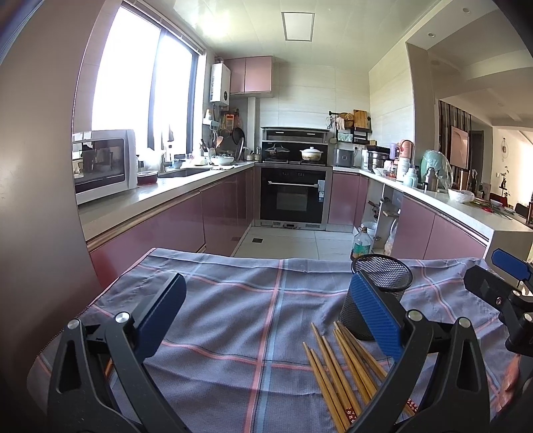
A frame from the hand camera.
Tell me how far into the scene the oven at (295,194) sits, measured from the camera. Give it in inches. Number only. 94.3
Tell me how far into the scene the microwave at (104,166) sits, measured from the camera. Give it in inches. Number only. 21.7
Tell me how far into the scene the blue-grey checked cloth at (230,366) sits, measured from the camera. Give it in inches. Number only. 7.5
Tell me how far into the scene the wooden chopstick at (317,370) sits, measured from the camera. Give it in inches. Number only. 7.3
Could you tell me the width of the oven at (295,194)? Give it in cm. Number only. 82.0
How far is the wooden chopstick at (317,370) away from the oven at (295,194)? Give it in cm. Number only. 226.5
